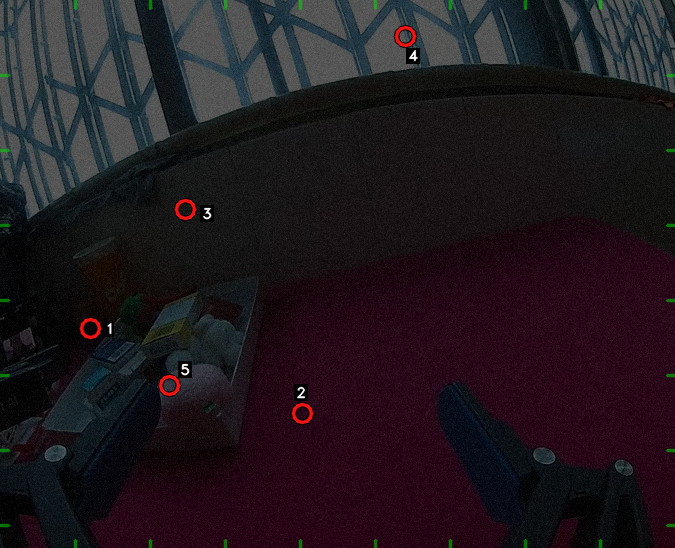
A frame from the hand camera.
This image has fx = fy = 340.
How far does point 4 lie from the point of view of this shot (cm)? It's roughly 62.5 cm from the lens.
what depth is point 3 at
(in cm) It's 51.7 cm away.
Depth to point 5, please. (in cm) Somewhere near 24.7 cm.
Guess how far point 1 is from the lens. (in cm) The depth is 49.7 cm.
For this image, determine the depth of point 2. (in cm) It's about 28.9 cm away.
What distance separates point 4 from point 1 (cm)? It comes to 91.6 cm.
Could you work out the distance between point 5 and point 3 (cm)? My estimate is 35.7 cm.
